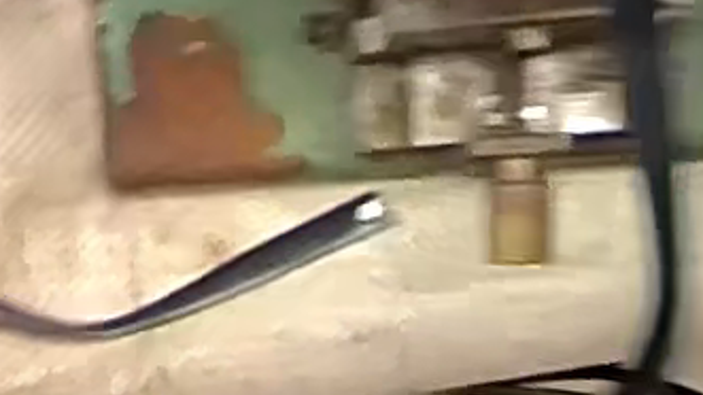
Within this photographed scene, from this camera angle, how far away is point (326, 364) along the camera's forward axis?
439 mm

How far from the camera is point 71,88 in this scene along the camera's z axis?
0.439m

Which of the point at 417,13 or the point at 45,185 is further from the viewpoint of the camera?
the point at 45,185

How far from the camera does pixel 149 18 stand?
0.407 m

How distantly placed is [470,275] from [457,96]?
7.7 cm

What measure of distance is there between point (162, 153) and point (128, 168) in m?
0.012

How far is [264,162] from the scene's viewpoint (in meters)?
0.411

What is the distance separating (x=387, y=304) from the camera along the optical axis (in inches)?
17.26

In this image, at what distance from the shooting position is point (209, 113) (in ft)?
1.347

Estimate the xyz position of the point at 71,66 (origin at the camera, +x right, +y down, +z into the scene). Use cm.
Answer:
(-9.5, -4.5, 44.0)

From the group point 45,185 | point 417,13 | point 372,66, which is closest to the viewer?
point 417,13

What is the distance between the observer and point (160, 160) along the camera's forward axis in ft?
1.353

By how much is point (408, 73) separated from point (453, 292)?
0.289 feet

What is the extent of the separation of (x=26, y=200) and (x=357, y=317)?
0.119 meters

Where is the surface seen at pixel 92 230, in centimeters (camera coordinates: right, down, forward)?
(-8.9, 1.1, 44.2)

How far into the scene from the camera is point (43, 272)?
1.427 ft

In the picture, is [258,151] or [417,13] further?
[258,151]

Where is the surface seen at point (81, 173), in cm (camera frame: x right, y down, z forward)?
(-9.2, -0.9, 44.1)

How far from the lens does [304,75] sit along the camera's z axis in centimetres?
40.4

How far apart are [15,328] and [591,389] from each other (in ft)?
0.808

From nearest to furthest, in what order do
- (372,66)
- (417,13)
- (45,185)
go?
(417,13), (372,66), (45,185)

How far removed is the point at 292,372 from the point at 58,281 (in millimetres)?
86
